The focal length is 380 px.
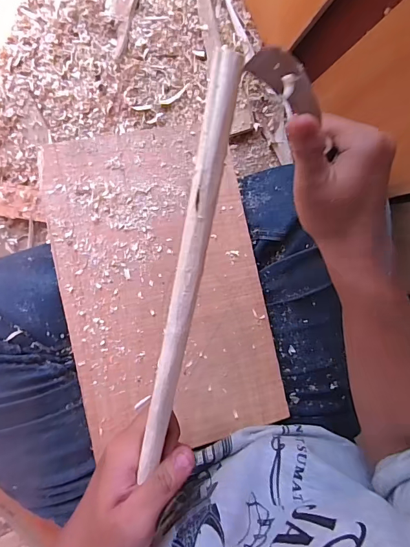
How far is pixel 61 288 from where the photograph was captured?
1.214ft

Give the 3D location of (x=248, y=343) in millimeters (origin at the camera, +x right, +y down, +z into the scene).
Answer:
(46, 74, 407)

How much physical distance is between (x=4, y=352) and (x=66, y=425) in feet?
0.33

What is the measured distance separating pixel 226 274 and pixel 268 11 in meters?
0.38

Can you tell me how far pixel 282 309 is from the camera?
1.390 feet

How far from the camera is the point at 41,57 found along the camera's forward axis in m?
0.53

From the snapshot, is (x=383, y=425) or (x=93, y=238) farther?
(x=93, y=238)

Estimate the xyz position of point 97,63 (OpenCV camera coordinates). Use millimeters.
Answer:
(-151, -296, 539)

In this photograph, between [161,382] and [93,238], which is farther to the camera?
[93,238]

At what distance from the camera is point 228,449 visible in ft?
1.22

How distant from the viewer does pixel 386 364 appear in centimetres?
29.7

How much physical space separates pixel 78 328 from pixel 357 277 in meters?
0.26

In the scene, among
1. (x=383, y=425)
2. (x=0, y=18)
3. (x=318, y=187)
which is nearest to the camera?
(x=318, y=187)

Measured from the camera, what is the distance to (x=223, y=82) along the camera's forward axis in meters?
0.16

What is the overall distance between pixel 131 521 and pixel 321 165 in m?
0.25

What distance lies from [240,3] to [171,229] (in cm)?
38.3

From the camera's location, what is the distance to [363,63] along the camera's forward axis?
0.39m

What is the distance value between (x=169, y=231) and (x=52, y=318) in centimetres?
14.5

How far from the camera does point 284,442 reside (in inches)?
14.27

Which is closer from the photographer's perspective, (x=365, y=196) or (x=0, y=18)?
(x=365, y=196)

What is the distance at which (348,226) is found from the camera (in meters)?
0.27

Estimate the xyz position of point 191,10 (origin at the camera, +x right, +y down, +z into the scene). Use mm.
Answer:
(-19, -369, 537)

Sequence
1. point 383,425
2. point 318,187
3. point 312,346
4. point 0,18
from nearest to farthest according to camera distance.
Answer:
point 318,187
point 383,425
point 312,346
point 0,18
